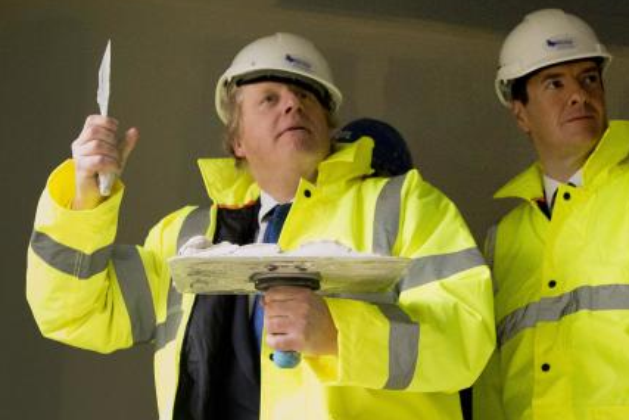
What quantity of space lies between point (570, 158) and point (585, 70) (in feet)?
0.78

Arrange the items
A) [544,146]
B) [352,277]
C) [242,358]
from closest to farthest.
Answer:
[352,277] → [242,358] → [544,146]

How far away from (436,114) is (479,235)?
0.39 metres

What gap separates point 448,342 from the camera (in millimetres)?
2018

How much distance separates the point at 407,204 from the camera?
2.24 meters

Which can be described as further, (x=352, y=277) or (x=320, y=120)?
(x=320, y=120)

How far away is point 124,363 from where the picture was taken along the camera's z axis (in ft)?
10.5

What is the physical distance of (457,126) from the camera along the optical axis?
3676mm

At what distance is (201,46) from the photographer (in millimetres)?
3562

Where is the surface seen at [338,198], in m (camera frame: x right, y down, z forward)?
(0.04, -0.02, 2.31)

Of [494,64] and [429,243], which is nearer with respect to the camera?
[429,243]

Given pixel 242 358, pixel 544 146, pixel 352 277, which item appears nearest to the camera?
pixel 352 277

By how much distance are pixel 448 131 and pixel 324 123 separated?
119 cm

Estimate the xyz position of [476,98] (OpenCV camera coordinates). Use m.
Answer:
(0.48, -0.33, 3.72)

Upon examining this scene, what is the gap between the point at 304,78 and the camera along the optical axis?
255 centimetres

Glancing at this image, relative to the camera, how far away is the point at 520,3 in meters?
3.68

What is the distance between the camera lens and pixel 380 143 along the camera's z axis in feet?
9.27

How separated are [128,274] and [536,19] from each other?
1062mm

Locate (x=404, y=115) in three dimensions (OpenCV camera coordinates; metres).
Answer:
(0.26, -0.27, 3.66)

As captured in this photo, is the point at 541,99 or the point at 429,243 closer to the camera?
the point at 429,243

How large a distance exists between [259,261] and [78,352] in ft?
5.05

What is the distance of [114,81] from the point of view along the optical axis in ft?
11.5

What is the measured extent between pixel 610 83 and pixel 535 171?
1421 millimetres
